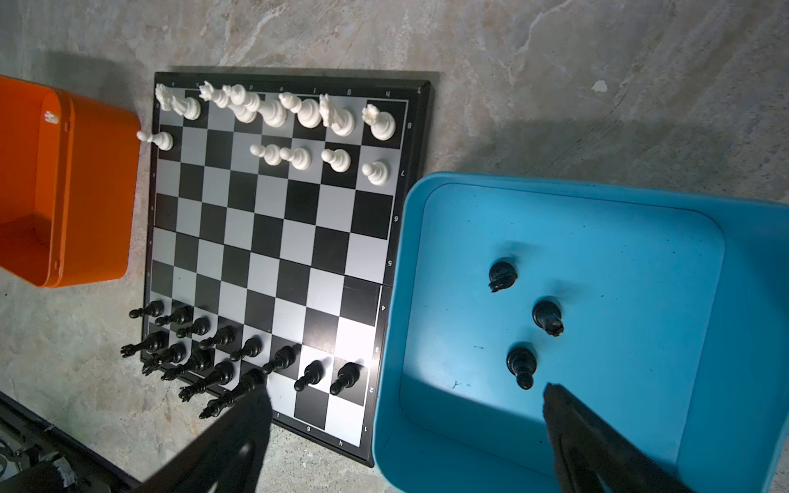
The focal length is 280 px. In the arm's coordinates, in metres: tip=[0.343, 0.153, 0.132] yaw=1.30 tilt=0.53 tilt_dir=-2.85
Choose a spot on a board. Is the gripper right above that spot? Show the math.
Board: pixel (272, 243)
Spot straight below the gripper: (450, 309)
Gap right in the image ≈ -0.152 m
Gap up in the image ≈ 0.046 m
Image right, in the arm's axes = (cos(yaw), sin(yaw)) = (cos(1.30), sin(1.30)) = (0.267, 0.964)
Image up, in the arm's axes = (-sin(yaw), cos(yaw)) = (-0.964, 0.267)
Move = gap right × image right + gap up × image up = -0.152 × (0.267, 0.964) + 0.046 × (-0.964, 0.267) = (-0.085, -0.134) m
Target = tip + move = (0.343, 0.153) + (-0.085, -0.134) = (0.258, 0.019) m
Length of the move = √((-0.085)² + (-0.134)²) = 0.159 m
Lined up (within 0.02 m)? 0.159 ≥ 0.02, so no
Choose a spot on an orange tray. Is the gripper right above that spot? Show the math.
Orange tray: pixel (80, 213)
Spot straight below the gripper: (450, 309)
Gap right in the image ≈ -0.360 m
Gap up in the image ≈ 0.073 m
Image right, in the arm's axes = (cos(yaw), sin(yaw)) = (cos(1.30), sin(1.30)) = (0.267, 0.964)
Image up, in the arm's axes = (-sin(yaw), cos(yaw)) = (-0.964, 0.267)
Move = gap right × image right + gap up × image up = -0.360 × (0.267, 0.964) + 0.073 × (-0.964, 0.267) = (-0.166, -0.328) m
Target = tip + move = (0.343, 0.153) + (-0.166, -0.328) = (0.177, -0.175) m
Length of the move = √((-0.166)² + (-0.328)²) = 0.368 m
Lined up (within 0.02 m)? 0.368 ≥ 0.02, so no
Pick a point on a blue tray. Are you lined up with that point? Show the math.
Blue tray: pixel (664, 269)
Spot straight below the gripper: (450, 309)
Gap right in the image ≈ 0.132 m
Gap up in the image ≈ 0.033 m
Image right, in the arm's axes = (cos(yaw), sin(yaw)) = (cos(1.30), sin(1.30)) = (0.267, 0.964)
Image up, in the arm's axes = (-sin(yaw), cos(yaw)) = (-0.964, 0.267)
Move = gap right × image right + gap up × image up = 0.132 × (0.267, 0.964) + 0.033 × (-0.964, 0.267) = (0.003, 0.136) m
Target = tip + move = (0.343, 0.153) + (0.003, 0.136) = (0.346, 0.289) m
Length of the move = √(0.003² + 0.136²) = 0.136 m
Lined up (within 0.02 m)? 0.136 ≥ 0.02, so no
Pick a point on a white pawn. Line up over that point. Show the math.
White pawn: pixel (162, 139)
Spot straight below the gripper: (450, 309)
Gap right in the image ≈ -0.270 m
Gap up in the image ≈ 0.139 m
Image right, in the arm's axes = (cos(yaw), sin(yaw)) = (cos(1.30), sin(1.30)) = (0.267, 0.964)
Image up, in the arm's axes = (-sin(yaw), cos(yaw)) = (-0.964, 0.267)
Move = gap right × image right + gap up × image up = -0.270 × (0.267, 0.964) + 0.139 × (-0.964, 0.267) = (-0.206, -0.223) m
Target = tip + move = (0.343, 0.153) + (-0.206, -0.223) = (0.137, -0.070) m
Length of the move = √((-0.206)² + (-0.223)²) = 0.304 m
Lined up already (within 0.02 m)? 0.304 ≥ 0.02, so no
